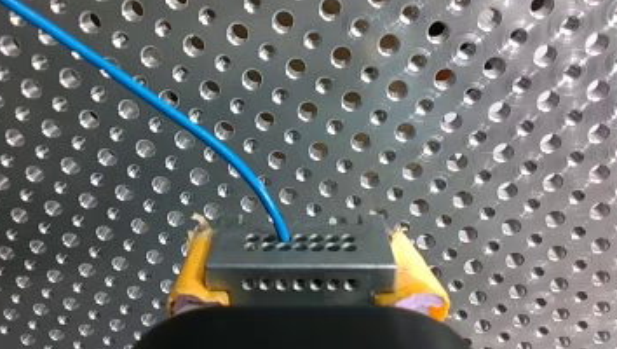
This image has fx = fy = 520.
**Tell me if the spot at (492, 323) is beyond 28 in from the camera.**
No

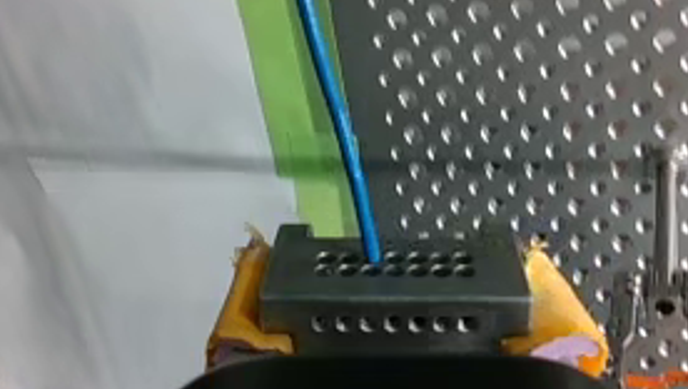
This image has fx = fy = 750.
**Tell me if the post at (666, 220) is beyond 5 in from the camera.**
Yes

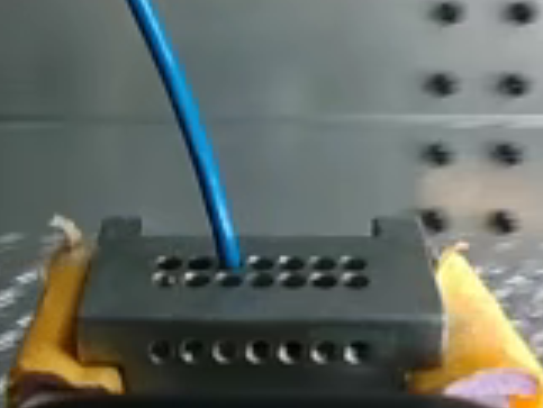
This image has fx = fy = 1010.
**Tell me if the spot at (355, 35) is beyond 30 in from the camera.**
No

